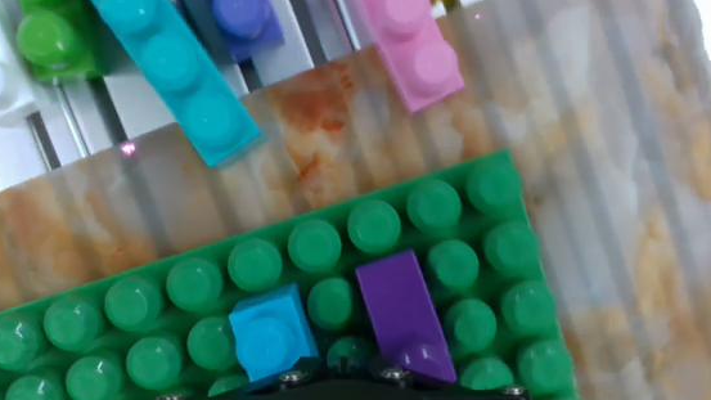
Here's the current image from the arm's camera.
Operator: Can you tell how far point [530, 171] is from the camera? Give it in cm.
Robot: About 33.7 cm from the camera.
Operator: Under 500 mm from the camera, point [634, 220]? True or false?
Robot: true
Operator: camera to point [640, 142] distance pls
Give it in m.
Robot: It's about 0.339 m away.
